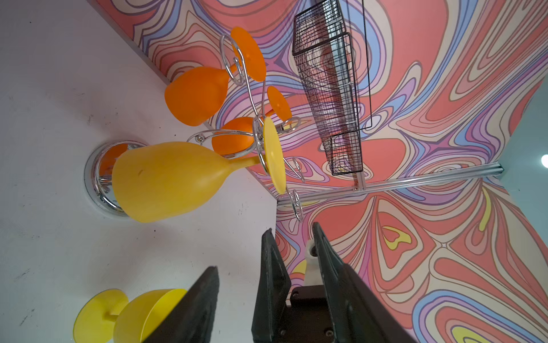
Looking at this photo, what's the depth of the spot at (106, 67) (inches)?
Roughly 15.8in from the viewpoint.
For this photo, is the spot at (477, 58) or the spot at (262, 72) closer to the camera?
The nearer one is the spot at (262, 72).
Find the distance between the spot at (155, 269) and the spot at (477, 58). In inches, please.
It comes to 35.9in.
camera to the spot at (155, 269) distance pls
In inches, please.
The spot at (155, 269) sits about 16.2in away.
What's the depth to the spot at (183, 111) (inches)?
Roughly 13.3in from the viewpoint.
